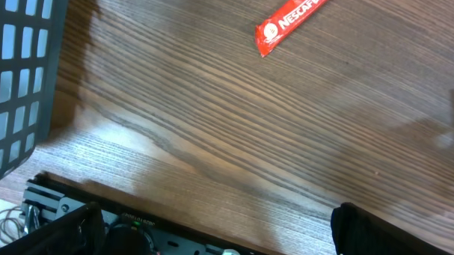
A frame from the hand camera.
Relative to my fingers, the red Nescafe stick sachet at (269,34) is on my right.
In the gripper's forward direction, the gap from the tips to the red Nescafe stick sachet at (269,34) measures 218 mm.
